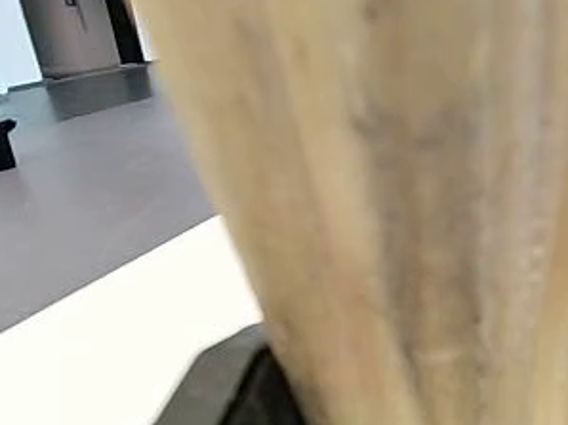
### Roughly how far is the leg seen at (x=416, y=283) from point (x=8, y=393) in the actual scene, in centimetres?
47.2 centimetres

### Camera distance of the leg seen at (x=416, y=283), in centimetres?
5.6 centimetres

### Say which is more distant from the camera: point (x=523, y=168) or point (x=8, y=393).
Point (x=8, y=393)

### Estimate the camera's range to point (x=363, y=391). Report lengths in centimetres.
6.6 centimetres

